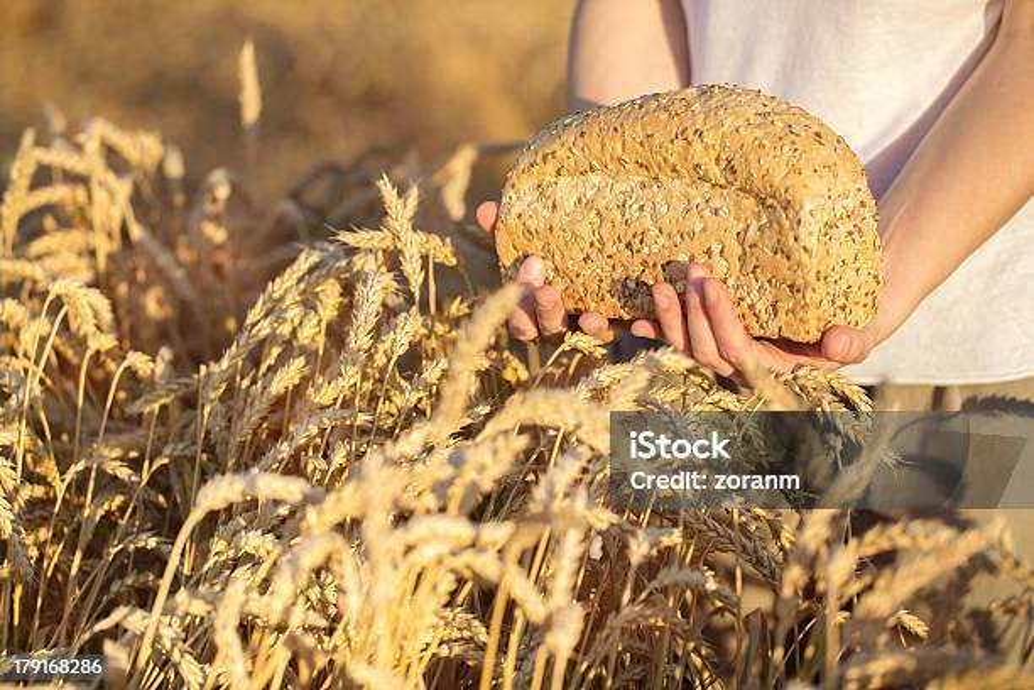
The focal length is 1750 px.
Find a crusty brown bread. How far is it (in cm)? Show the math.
Pixel: (698, 210)
Endpoints: (506, 186), (874, 230)
Size in the image = √((874 − 506)² + (230 − 186)²) = 371 px
Real size ≈ 23.0 cm
Depth = focal length × real size ÷ size in the image = 1750 × 23.0 ÷ 371 = 108.5 cm
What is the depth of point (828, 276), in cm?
104.7
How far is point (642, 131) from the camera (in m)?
1.09
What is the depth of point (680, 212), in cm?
110.5
